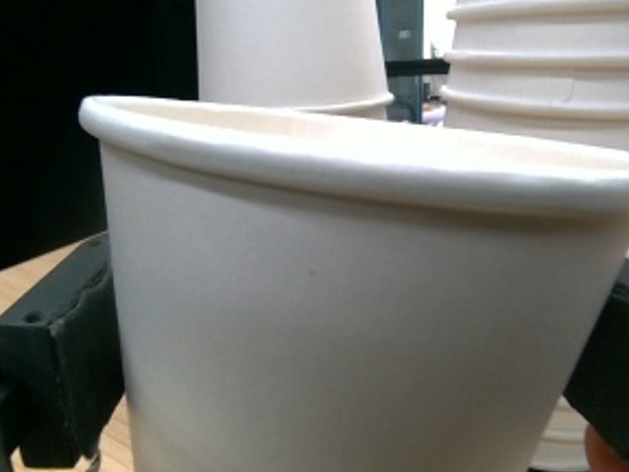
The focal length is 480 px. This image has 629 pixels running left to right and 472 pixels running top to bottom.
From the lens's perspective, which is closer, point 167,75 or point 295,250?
point 295,250

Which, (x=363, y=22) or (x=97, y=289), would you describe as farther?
(x=363, y=22)

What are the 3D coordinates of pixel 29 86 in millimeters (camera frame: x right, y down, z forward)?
(-622, -327, 997)

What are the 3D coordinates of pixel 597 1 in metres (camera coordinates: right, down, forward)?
(0.071, -0.059, 0.121)

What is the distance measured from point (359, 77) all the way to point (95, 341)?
0.467 feet

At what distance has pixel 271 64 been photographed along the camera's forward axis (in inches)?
6.80

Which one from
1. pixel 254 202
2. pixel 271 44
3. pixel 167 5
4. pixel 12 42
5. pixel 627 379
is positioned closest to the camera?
pixel 254 202

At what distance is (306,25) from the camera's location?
0.558 feet

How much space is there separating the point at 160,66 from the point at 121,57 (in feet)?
0.418

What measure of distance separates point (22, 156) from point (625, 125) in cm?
115.5

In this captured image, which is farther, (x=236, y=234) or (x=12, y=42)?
(x=12, y=42)

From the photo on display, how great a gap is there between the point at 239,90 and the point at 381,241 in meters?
0.148

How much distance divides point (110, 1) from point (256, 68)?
1166 millimetres

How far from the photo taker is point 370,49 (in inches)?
7.29

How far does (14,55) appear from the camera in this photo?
3.138 feet

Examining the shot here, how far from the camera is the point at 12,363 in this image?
0.063 meters

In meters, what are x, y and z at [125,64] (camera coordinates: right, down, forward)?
(-0.484, -0.439, 1.182)

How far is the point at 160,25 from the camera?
4.085 ft

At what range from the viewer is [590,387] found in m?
0.079

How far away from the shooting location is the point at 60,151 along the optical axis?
1.084 m

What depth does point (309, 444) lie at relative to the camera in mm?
57

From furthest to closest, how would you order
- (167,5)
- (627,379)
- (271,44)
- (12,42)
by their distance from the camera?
(167,5) → (12,42) → (271,44) → (627,379)

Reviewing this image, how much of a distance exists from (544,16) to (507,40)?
0.44 inches
